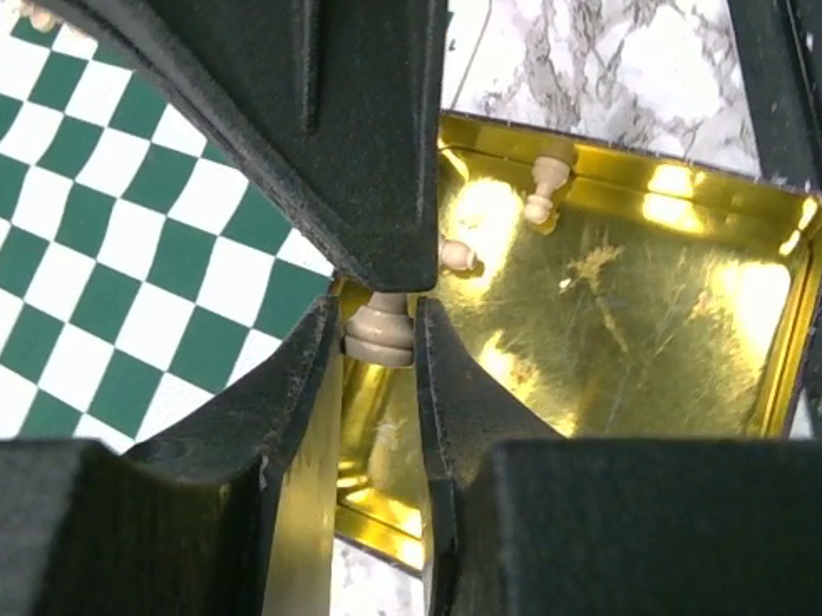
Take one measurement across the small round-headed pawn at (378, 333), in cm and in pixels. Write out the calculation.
Real size ~ 1.3 cm
Opposite edges: (378, 293), (378, 364)
Size in pixels = 364 - 293 = 71 px
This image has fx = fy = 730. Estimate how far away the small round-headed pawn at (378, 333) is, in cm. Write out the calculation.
Depth = focal length * real size / size in pixels = 730 * 1.3 / 71 = 13.4 cm
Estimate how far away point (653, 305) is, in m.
0.29
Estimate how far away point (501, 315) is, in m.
0.32
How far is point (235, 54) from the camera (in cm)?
12.4
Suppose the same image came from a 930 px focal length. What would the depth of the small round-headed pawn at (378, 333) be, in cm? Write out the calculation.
Depth = focal length * real size / size in pixels = 930 * 1.3 / 71 = 17.0 cm
